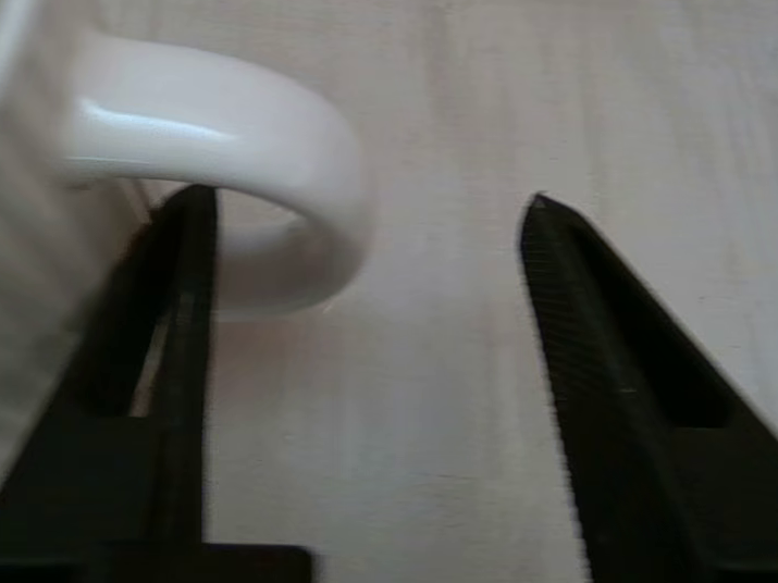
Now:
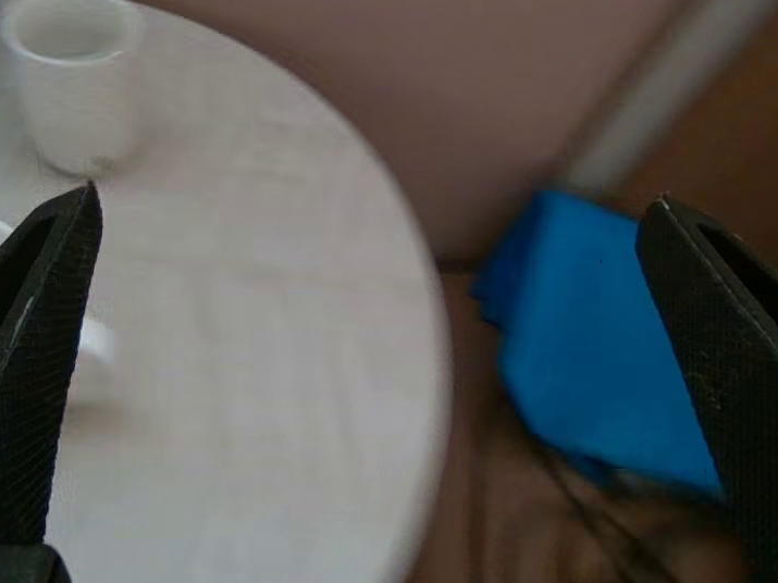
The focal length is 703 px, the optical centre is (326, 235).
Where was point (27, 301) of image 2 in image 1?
on the gripper
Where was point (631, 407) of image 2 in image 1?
out of view
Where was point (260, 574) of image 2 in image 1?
out of view
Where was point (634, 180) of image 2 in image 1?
out of view
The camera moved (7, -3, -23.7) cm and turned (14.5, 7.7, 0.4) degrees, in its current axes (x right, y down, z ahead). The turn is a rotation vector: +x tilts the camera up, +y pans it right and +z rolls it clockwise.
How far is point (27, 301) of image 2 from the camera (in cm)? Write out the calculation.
Match in image 1: it moves with the camera, so can't triangulate
Estimated depth: about 8.9 cm
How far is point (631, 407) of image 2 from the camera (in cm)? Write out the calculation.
Match in image 1: out of view, so can't triangulate
Estimated depth: about 65.2 cm
